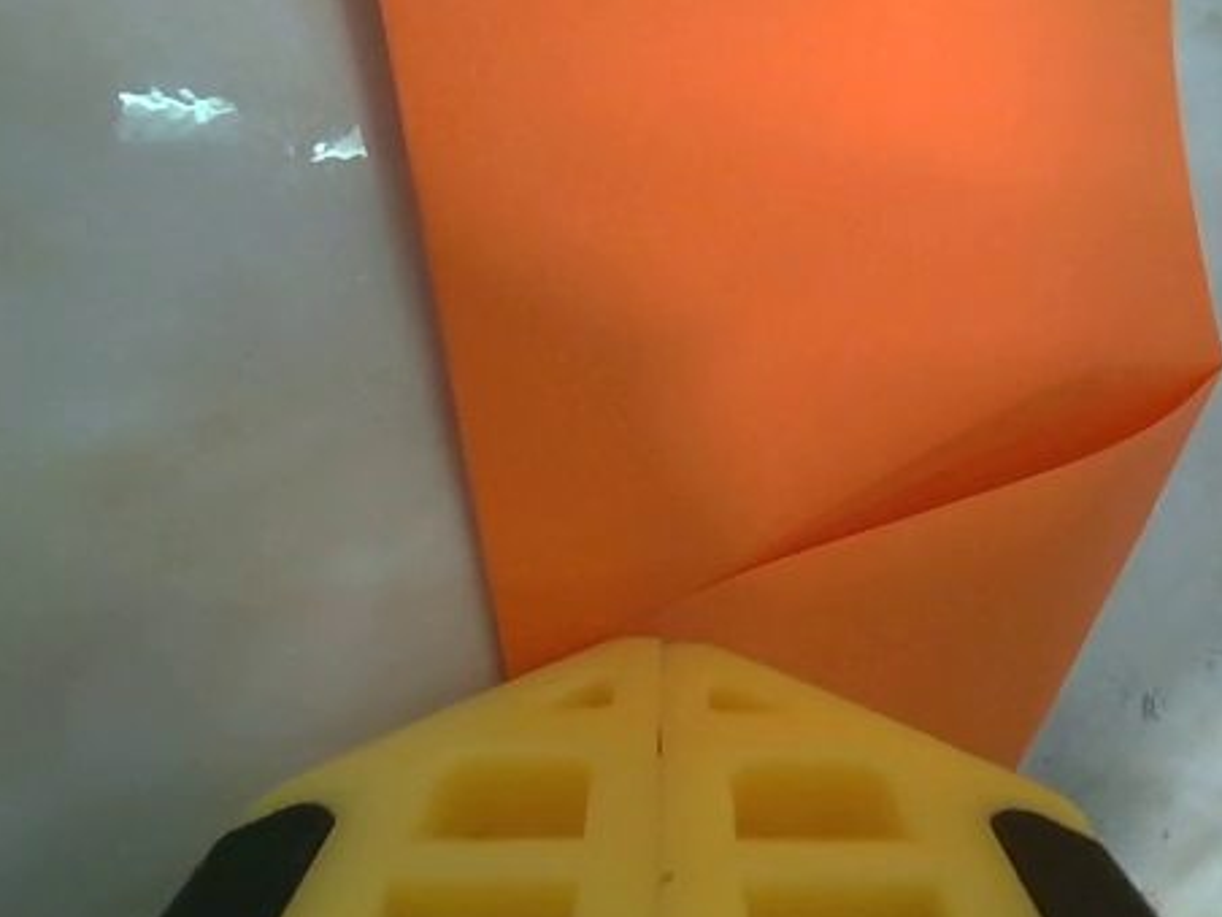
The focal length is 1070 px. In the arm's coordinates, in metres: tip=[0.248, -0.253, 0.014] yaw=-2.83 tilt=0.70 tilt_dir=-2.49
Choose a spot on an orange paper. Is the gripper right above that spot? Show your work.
Orange paper: at (779, 109)
Going straight down, the gripper lands at: (640, 679)
Error right in the image ~ 0.015 m
Error up in the image ~ 0.050 m
Image right, in the arm's axes = (cos(yaw), sin(yaw)) = (cos(-2.83), sin(-2.83)) = (-0.952, -0.307)
Image up, in the arm's axes = (-sin(yaw), cos(yaw)) = (0.307, -0.952)
Move = error right * image right + error up * image up = 0.015 * (-0.952, -0.307) + 0.050 * (0.307, -0.952) = (0.001, -0.052) m
Target = tip + move = (0.248, -0.253) + (0.001, -0.052) = (0.249, -0.305) m
Length of the move = sqrt(0.001**2 + (-0.052)**2) = 0.052 m
Lined up (within 0.02 m)? 0.052 >= 0.02, so no
